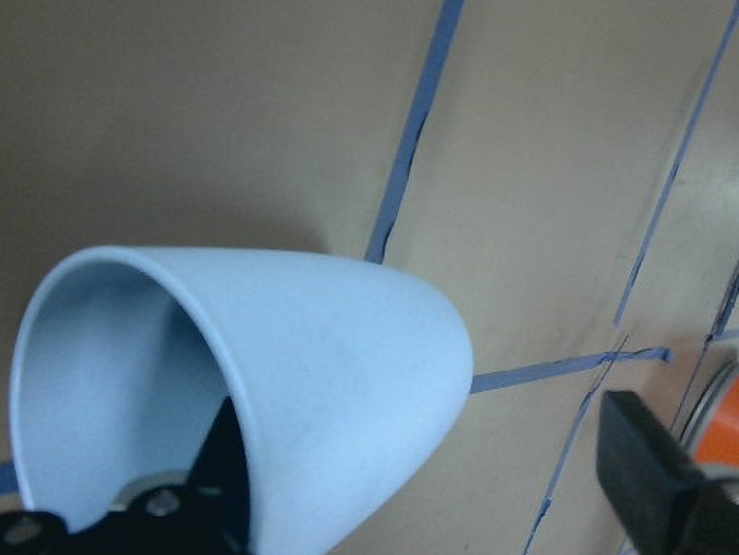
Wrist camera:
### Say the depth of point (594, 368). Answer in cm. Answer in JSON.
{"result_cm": 41.5}

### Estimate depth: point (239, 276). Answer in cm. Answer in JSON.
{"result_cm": 13.7}

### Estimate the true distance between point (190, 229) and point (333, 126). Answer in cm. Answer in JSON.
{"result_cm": 5.5}

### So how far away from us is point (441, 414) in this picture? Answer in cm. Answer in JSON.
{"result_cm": 17.6}

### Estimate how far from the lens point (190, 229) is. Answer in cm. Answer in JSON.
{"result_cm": 18.1}

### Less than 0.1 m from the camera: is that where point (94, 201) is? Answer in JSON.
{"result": false}

